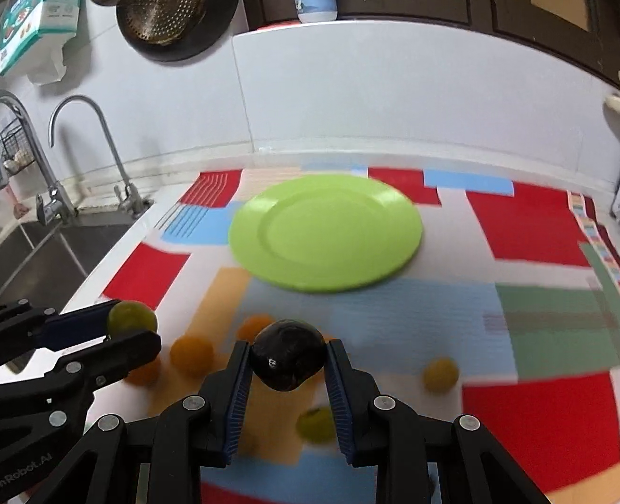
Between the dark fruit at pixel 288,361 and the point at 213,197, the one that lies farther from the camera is the point at 213,197.
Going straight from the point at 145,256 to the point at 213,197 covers 15 centimeters.
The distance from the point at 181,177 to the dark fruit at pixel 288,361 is 50 centimeters.
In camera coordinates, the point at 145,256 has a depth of 32 centimeters.
